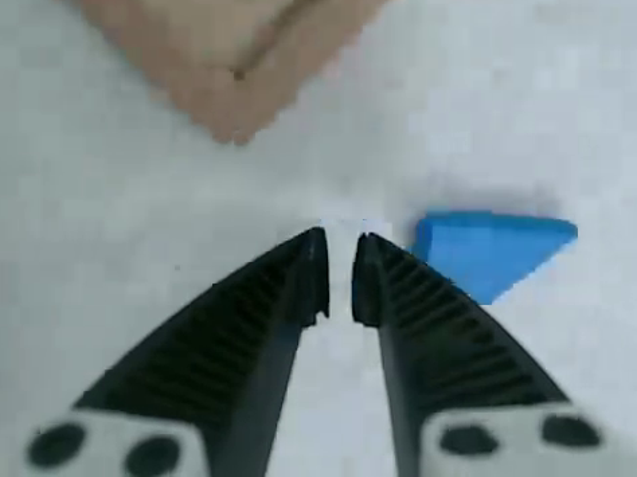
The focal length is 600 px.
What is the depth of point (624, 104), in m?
0.133
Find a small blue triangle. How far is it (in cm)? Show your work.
Location: (485, 251)
Endpoints: (488, 303), (498, 214)
Size in pixels = √((498 − 488)² + (303 − 214)²) = 90 px
Actual size ≈ 2.0 cm
Distance from the camera = focal length × actual size / size in pixels = 600 × 2.0 / 90 = 13.3 cm
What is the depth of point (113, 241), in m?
0.138
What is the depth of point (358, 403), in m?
0.150
